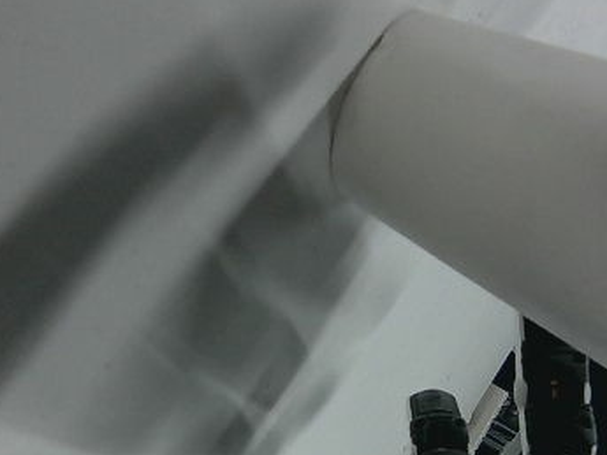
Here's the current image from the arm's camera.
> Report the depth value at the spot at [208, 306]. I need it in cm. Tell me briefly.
The spot at [208, 306] sits 16cm from the camera.
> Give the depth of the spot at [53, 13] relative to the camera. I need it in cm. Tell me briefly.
The distance from the camera to the spot at [53, 13] is 9cm.
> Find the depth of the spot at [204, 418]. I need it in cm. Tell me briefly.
The spot at [204, 418] appears at a camera distance of 18cm.
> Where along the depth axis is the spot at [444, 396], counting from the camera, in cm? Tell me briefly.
The z-distance from the camera to the spot at [444, 396] is 21cm.
